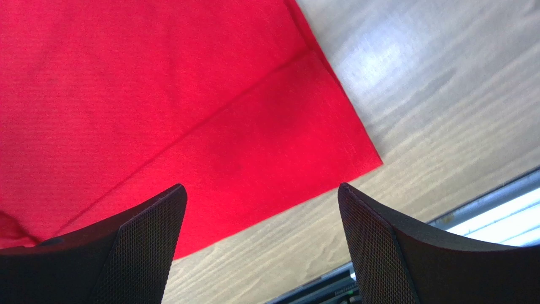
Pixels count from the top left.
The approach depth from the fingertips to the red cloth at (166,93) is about 107 millimetres.
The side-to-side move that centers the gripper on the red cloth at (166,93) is 83 millimetres left.
